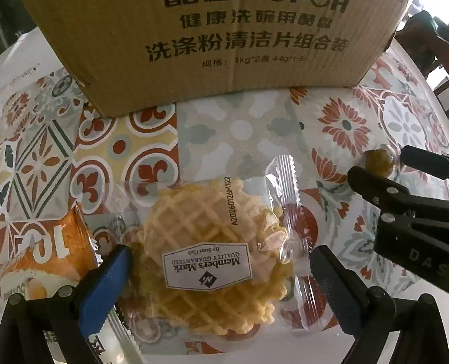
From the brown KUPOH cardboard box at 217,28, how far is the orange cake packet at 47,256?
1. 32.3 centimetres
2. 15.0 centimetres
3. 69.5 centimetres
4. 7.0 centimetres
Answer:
2
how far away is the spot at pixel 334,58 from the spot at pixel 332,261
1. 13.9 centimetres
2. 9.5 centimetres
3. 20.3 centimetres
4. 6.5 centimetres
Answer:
1
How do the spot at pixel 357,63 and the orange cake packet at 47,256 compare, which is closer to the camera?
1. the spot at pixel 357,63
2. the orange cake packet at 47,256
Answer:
2
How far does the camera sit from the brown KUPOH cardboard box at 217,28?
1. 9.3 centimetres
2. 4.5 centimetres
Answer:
1
